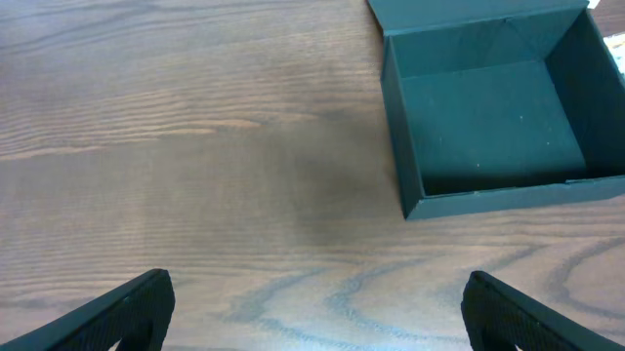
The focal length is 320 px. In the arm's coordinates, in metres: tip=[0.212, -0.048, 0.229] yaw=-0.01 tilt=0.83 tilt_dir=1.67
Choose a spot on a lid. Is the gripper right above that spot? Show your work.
Lid: pixel (404, 15)
Where the gripper would land: (340, 295)
Gap right in the picture ≈ 0.093 m
Gap up in the picture ≈ 0.350 m
Picture right, in the arm's axes = (cos(yaw), sin(yaw)) = (cos(-0.01), sin(-0.01)) = (1.000, -0.010)
Picture up, in the arm's axes = (-sin(yaw), cos(yaw)) = (0.010, 1.000)
Move = gap right · picture right + gap up · picture up = 0.093 · (1.000, -0.010) + 0.350 · (0.010, 1.000) = (0.097, 0.349) m
Target = tip + move = (0.212, -0.048) + (0.097, 0.349) = (0.309, 0.301) m
Distance to move = √(0.097² + 0.349²) = 0.362 m
Lined up (within 0.02 m)? 0.362 ≥ 0.02, so no
